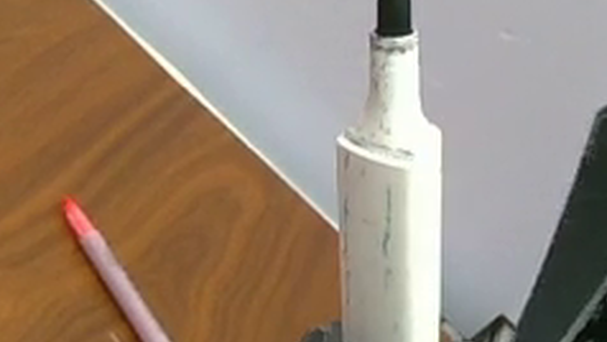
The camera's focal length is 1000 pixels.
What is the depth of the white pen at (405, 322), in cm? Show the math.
True span: about 1.2 cm
Endpoints: (343, 322), (439, 322)
Span in the image = 439 - 343 = 96 px
Distance from the camera = focal length * true span / span in the image = 1000 * 1.2 / 96 = 12.5 cm
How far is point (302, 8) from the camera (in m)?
0.709
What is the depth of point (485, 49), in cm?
69.6
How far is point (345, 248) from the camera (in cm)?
12.1
